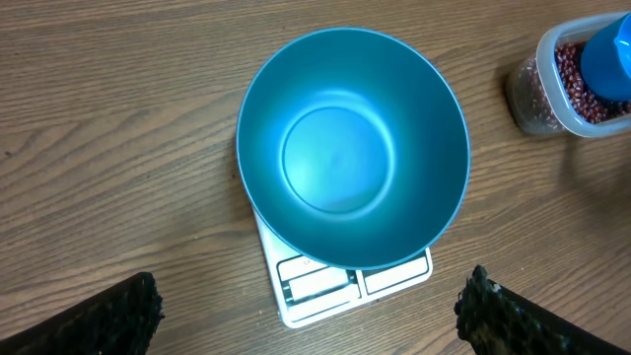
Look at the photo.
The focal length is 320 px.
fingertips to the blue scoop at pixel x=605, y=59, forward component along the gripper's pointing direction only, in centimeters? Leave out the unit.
26

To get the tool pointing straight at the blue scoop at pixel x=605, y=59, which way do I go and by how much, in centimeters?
28 to the right, then 4 up

